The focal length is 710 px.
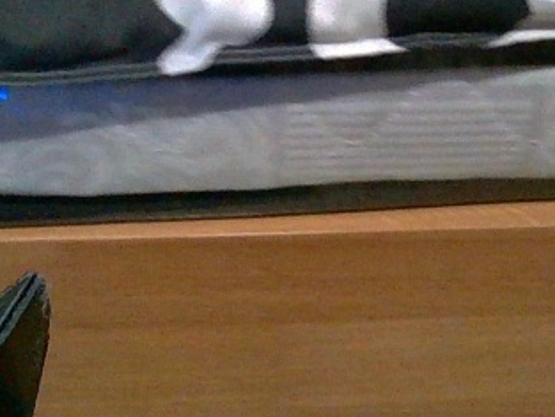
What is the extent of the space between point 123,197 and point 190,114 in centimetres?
4.8

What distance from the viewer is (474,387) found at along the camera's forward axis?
338 mm

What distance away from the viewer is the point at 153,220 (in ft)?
0.937

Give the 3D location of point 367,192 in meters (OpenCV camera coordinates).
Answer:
(0.037, -0.007, 0.292)

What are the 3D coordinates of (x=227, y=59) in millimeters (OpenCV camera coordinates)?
(-18, -53, 246)

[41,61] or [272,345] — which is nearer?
[41,61]

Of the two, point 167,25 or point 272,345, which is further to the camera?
point 272,345

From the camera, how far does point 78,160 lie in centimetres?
27.6

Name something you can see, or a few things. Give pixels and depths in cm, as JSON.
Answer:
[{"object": "mattress", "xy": [417, 126], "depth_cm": 27.7}, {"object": "rail", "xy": [328, 330], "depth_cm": 31.4}]

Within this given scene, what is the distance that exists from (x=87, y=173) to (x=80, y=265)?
0.037 meters

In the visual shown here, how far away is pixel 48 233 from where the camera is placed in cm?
27.7

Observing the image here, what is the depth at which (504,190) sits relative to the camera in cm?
29.7

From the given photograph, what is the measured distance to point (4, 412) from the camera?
86 mm

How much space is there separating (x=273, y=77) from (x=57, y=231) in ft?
0.343

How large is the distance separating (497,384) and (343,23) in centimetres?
19.0

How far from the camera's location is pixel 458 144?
0.283 metres

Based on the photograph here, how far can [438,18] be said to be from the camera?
24.4 cm
